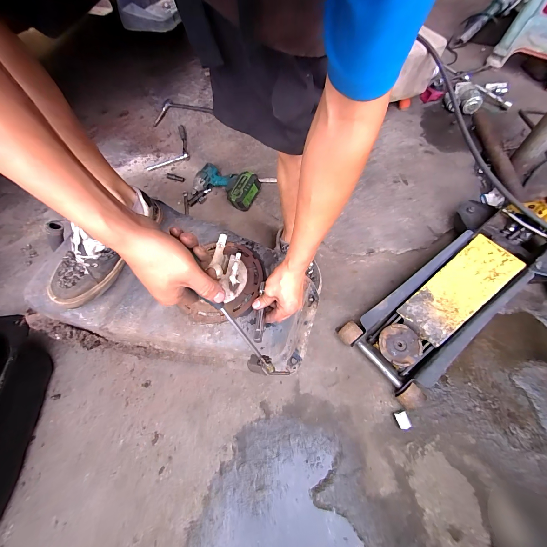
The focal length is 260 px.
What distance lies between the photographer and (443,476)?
23.54 inches

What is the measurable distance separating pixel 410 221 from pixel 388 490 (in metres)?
0.782

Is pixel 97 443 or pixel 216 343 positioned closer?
pixel 216 343

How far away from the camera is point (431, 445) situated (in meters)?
0.633

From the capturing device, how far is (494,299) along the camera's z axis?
69.2 cm

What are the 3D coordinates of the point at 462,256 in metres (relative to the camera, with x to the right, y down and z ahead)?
(0.534, -0.048, 0.748)

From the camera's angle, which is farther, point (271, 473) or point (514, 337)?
point (514, 337)

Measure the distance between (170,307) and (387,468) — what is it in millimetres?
610

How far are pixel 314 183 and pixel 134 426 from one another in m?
0.754

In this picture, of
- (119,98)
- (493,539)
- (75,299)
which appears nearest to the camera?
(75,299)

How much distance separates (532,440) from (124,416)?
1.009m

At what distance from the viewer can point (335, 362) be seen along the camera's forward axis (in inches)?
28.99

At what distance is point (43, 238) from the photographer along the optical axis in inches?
40.44

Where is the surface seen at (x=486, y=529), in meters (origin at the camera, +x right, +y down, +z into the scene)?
(0.443, 0.531, 0.550)

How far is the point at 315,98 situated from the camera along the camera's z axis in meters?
0.444

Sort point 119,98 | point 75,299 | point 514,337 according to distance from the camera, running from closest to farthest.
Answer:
point 75,299 < point 514,337 < point 119,98

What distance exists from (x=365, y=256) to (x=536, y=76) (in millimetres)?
1347

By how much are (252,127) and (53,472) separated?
914 millimetres

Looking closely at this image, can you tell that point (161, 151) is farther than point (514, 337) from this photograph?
Yes

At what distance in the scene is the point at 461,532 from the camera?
1.813 ft

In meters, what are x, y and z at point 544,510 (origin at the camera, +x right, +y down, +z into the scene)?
(0.579, 0.506, 0.564)

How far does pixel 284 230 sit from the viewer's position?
0.821 meters

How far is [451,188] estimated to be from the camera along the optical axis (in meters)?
1.023
